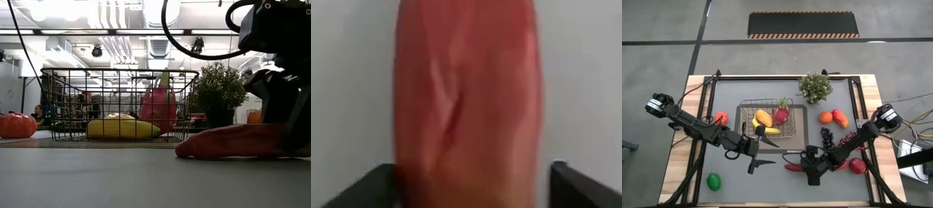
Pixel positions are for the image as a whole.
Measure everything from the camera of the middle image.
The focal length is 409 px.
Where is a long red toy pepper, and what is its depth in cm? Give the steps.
Position in the image: (466, 108)
Endpoints: (393, 106), (540, 106)
Size in pixels = 540 - 393 = 147 px
Actual size: about 3.5 cm
Distance from the camera = focal length * actual size / size in pixels = 409 * 3.5 / 147 = 9.7 cm
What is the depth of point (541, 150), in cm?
12.0
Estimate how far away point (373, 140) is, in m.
0.122
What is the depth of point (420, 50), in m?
0.096
